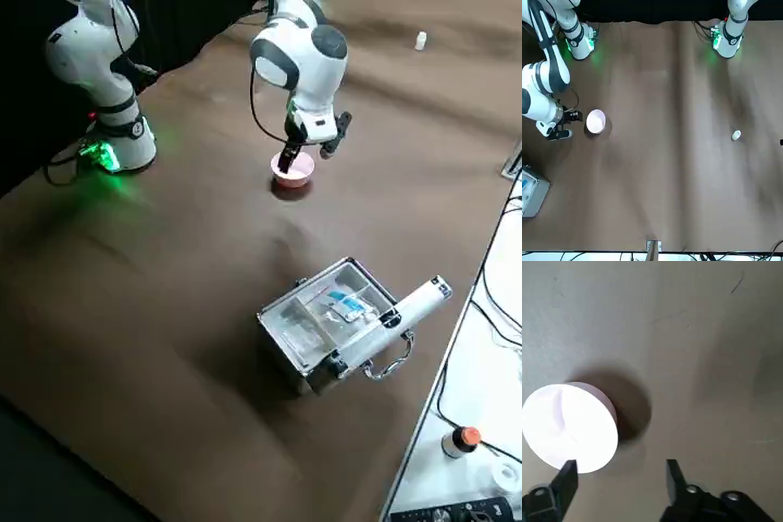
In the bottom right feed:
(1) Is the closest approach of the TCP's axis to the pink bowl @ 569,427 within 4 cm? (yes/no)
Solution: no
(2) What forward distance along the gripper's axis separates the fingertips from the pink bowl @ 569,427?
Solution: 14.2 cm
